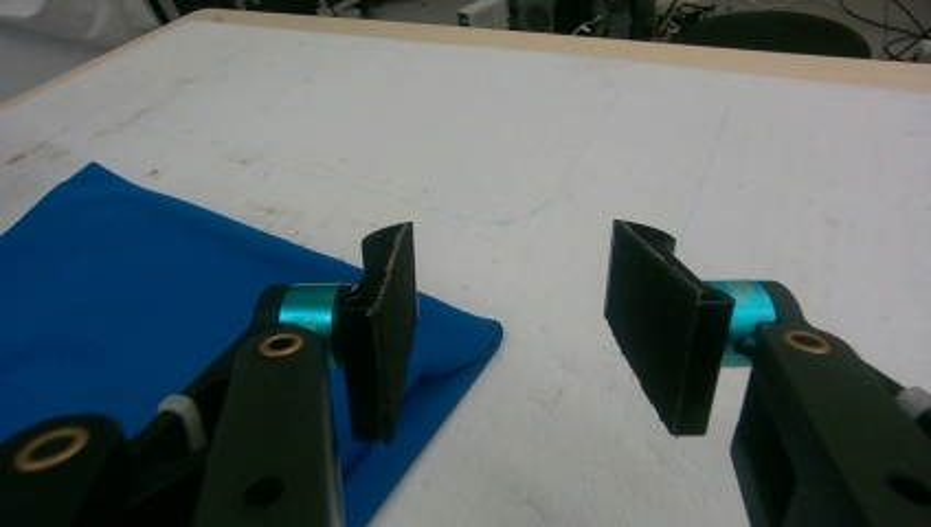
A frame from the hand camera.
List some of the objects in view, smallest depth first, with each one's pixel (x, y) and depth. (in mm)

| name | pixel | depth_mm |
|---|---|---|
| blue cloth | [115, 295] | 269 |
| black chair | [778, 31] | 845 |

